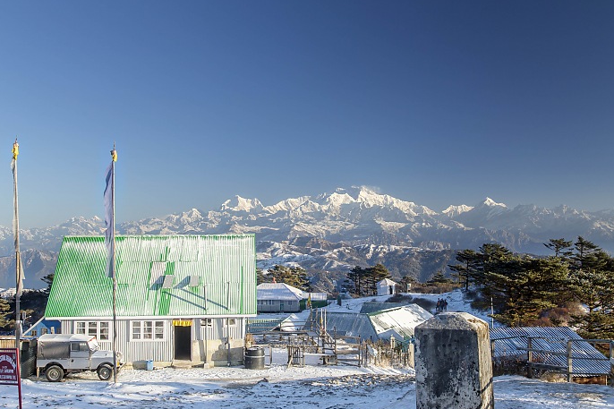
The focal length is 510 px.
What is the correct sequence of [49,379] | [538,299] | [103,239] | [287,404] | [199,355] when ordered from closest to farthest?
1. [287,404]
2. [49,379]
3. [199,355]
4. [103,239]
5. [538,299]

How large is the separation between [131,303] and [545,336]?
21.5 meters

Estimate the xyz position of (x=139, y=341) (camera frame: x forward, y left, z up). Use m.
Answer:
(28.14, 9.32, -7.61)

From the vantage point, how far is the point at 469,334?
35.1 feet

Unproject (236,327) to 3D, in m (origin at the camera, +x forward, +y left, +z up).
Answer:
(28.89, 4.00, -6.96)

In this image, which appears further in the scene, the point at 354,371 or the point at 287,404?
the point at 354,371

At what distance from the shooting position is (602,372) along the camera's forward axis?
18.9 meters

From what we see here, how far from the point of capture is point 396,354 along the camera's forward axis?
32.2m

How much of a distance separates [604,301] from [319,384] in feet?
104

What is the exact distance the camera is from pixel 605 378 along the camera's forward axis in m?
20.5

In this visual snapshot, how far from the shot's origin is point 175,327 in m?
28.6

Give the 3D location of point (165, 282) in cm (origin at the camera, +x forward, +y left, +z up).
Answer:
(3026, 848, -465)

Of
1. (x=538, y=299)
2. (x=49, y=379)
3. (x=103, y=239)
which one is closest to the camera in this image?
(x=49, y=379)

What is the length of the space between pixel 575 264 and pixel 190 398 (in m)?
64.8

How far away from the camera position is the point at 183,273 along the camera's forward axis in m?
31.0

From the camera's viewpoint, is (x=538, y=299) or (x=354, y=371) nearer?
(x=354, y=371)

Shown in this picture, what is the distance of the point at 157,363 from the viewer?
27.8 m

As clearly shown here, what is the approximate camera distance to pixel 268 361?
96.3 feet

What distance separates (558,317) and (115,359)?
134ft

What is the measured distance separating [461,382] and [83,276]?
26152 millimetres

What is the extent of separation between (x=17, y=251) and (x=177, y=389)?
26.7 feet

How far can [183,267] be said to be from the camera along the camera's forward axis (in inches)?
1236
